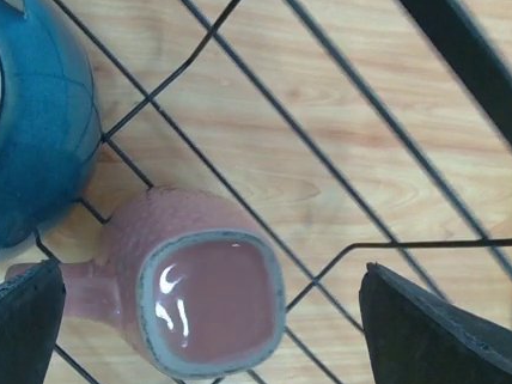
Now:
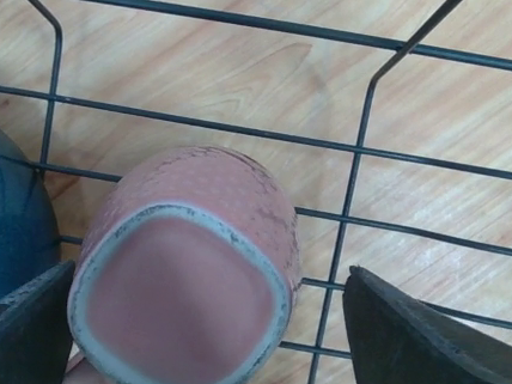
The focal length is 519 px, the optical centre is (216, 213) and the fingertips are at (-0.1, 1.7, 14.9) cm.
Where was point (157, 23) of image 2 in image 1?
[243, 102]
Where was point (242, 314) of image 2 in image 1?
[253, 324]
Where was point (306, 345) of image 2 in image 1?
out of view
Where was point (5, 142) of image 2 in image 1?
[95, 99]
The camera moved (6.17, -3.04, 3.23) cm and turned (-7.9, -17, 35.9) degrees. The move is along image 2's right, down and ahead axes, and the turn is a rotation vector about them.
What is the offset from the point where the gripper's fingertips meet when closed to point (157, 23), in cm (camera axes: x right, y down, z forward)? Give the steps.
Match in image 1: (243, 102)
Lens distortion: small
Without the rotation = (243, 102) rotated by (7.9, 17, -35.9) degrees = (297, -21)
Disparity in x = 297 - 157 = 140 px
Pixels from centre = 297 - 216 = 81 px
Depth = (focal length · move right - pixels from centre · move ahead) / disparity = (519 · 6.17 - 81 · 3.23) / 140 = (3202.23 - 261.63) / 140 = 2940.6 / 140 = 21.0 cm
Right of the camera = (x - centre x) · depth / focal length = (157 - 216) · 21.0 / 519 = -2.4 cm
Down from the camera = (y - centre y) · depth / focal length = (23 - 213) · 21.0 / 519 = -7.7 cm
From the fingertips = (right, down, depth) - fingertips = (-2.4, -7.7, 21.0) - (-0.1, 1.7, 14.9) = (-2.3, -9.4, 6.1) cm
Would closing now pinch that exact spot? no
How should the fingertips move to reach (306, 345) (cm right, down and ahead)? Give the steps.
Match in image 1: out of view, so can't triangulate
Depth by eye ≈ 21.7 cm
Right of the camera = (x - centre x) · depth / focal length = (306 - 216) · 21.7 / 519 = 3.8 cm
Down from the camera = (y - centre y) · depth / focal length = (345 - 213) · 21.7 / 519 = 5.5 cm
From the fingertips = (right, down, depth) - fingertips = (3.8, 5.5, 21.7) - (-0.1, 1.7, 14.9) = (3.9, 3.8, 6.8) cm
Would closing now pinch that exact spot? no
